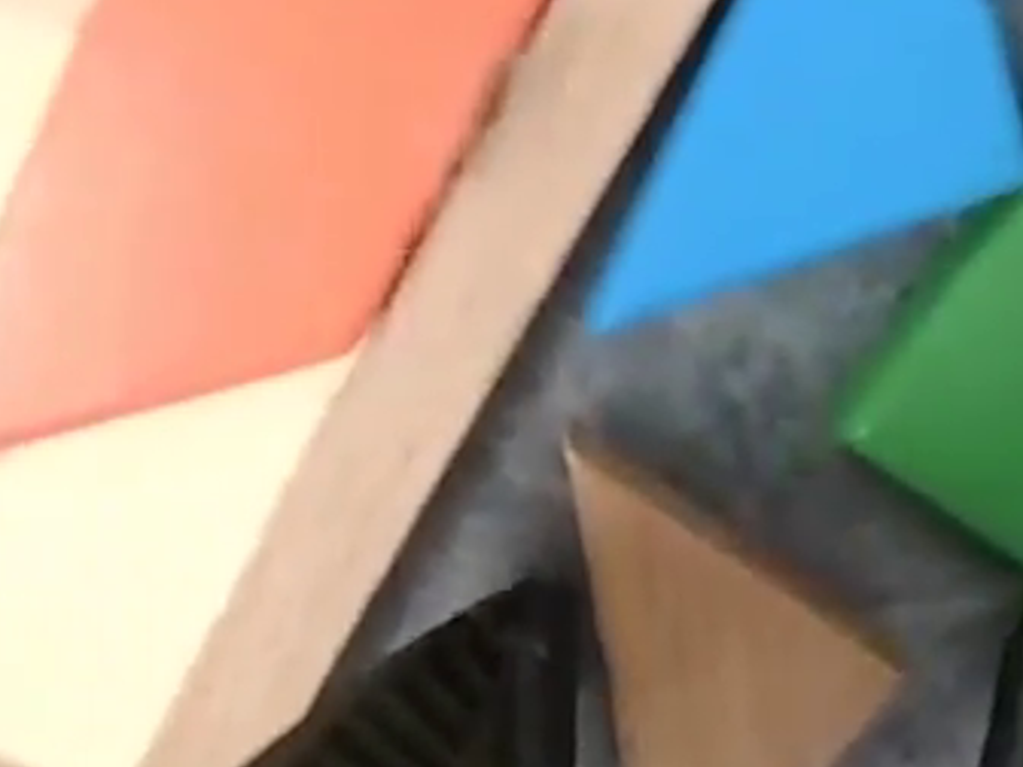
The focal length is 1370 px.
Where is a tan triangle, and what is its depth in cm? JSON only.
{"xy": [741, 683], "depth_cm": 11.1}
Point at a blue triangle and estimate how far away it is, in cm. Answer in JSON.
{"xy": [850, 114], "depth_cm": 9.6}
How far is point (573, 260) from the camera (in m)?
0.107
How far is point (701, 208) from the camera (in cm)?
9.8
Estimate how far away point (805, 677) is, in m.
0.110
